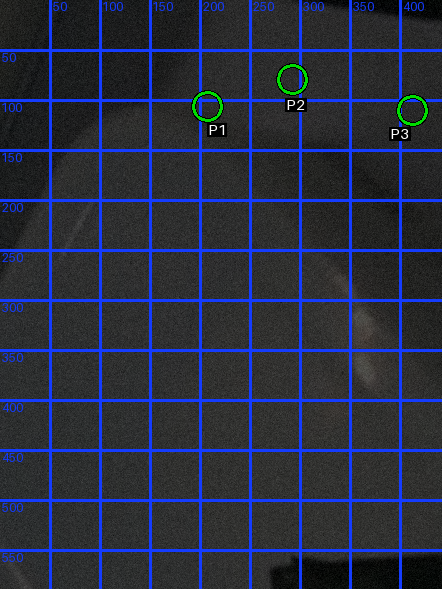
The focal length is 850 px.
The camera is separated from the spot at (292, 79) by 0.204 metres.
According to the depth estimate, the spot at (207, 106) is 0.221 metres from the camera.
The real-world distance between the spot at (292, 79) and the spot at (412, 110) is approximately 0.033 metres.
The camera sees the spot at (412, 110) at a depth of 0.186 metres.
